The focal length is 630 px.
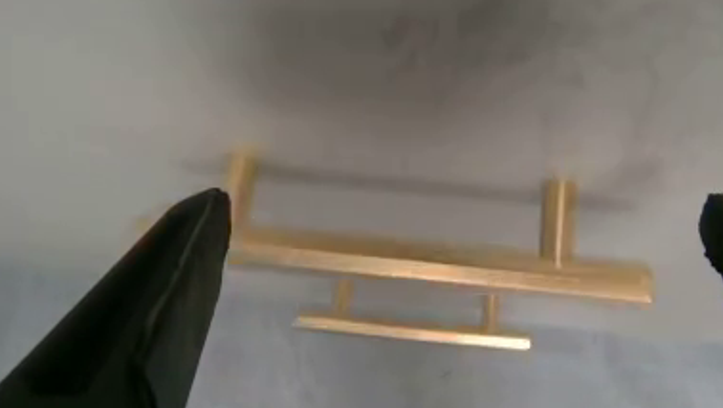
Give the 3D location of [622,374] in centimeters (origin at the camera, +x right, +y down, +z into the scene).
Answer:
(22.4, 14.6, 51.4)

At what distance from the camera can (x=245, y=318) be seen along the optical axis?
1.844ft

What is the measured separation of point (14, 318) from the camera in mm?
589

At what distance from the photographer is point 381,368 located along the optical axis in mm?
537

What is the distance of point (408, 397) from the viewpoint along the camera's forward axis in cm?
52.8

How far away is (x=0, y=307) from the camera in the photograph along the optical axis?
59.4 centimetres

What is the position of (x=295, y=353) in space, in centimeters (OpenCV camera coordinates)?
(-5.6, 13.0, 54.9)

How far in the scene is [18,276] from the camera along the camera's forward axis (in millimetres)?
596

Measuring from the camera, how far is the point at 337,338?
54.8 centimetres

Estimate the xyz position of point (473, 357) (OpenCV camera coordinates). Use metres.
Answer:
(0.097, 0.132, 0.531)

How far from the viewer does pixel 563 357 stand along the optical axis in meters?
0.522

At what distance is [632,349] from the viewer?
517mm
